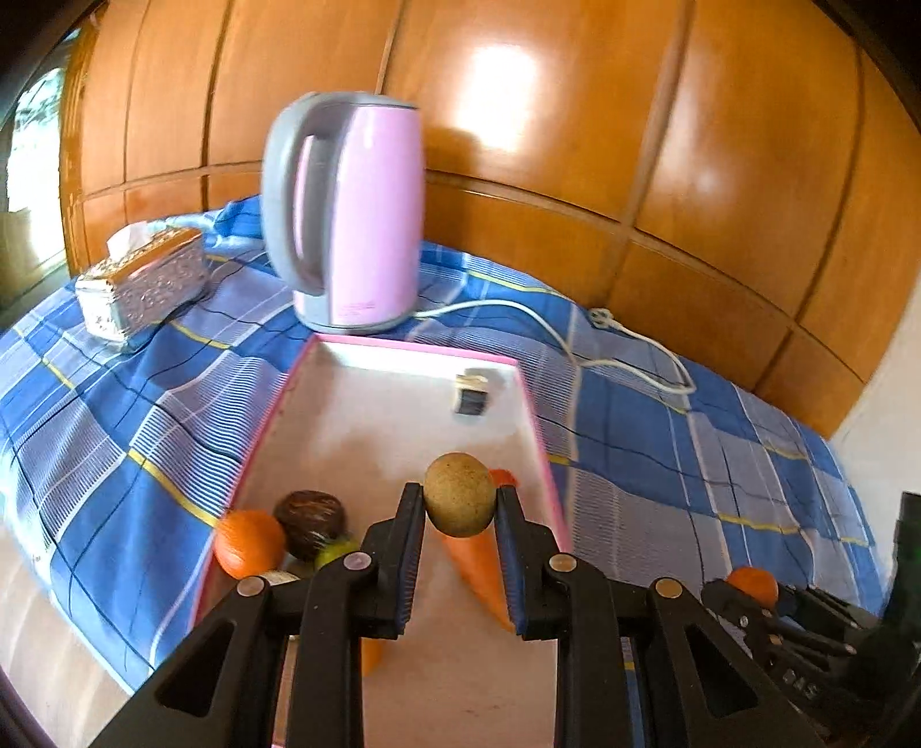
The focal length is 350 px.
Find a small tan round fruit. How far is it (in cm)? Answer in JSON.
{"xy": [459, 487], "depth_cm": 10.9}
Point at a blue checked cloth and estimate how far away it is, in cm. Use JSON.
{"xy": [164, 413], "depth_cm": 21.5}
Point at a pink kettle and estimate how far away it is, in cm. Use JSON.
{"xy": [343, 167], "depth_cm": 23.9}
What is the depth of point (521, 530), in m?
0.090
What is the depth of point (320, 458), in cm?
23.1
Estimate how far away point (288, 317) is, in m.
0.361
